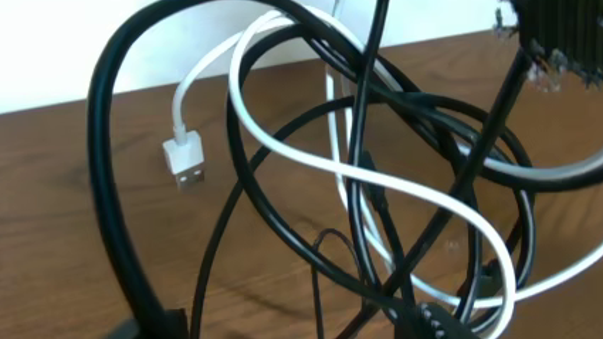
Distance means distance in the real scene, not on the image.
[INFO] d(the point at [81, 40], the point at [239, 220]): 0.24 meters.
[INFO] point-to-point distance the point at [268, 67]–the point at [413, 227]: 0.28 meters.
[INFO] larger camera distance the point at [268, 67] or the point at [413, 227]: The point at [268, 67].
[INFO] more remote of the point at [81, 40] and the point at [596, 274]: The point at [596, 274].
